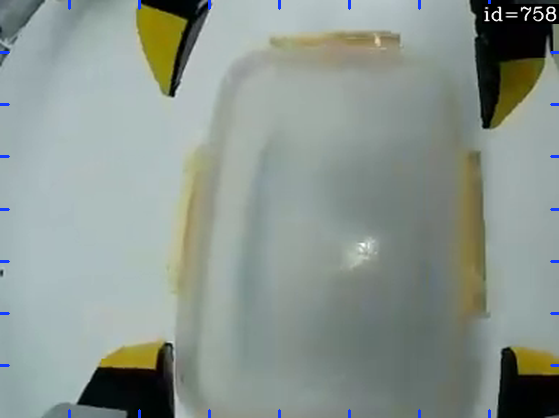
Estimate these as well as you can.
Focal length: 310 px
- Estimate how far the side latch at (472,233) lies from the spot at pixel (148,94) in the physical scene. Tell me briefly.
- I get 0.286 m.
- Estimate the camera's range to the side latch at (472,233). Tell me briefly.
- The depth is 0.153 m.
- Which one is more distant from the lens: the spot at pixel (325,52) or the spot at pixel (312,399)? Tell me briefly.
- The spot at pixel (325,52), by depth.
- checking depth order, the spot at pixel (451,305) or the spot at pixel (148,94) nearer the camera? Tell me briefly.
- The spot at pixel (451,305) is closest.
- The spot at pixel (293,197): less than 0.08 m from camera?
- No.
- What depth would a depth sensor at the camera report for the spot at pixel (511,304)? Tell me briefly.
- 0.135 m.
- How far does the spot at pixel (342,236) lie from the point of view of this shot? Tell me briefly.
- That's 0.175 m.
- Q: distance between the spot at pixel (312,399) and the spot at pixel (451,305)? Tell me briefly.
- About 0.098 m.
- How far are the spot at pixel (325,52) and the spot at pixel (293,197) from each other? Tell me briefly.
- It comes to 0.119 m.
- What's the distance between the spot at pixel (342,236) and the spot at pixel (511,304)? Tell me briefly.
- About 0.112 m apart.
